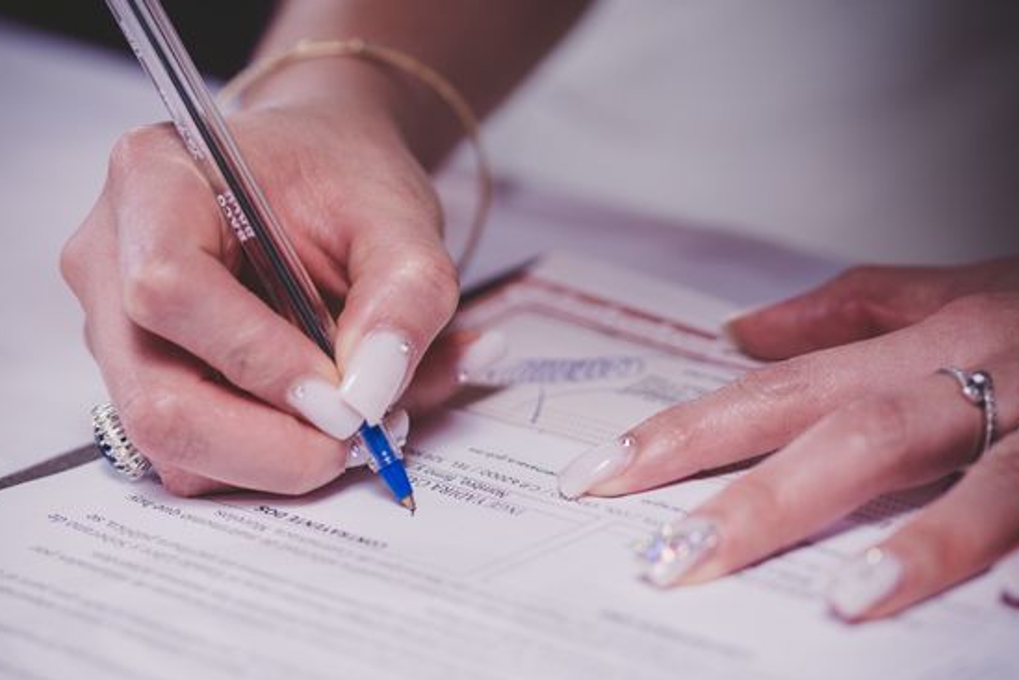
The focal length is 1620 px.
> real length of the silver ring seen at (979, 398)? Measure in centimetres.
1.7
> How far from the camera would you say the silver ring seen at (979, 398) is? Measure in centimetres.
31.2
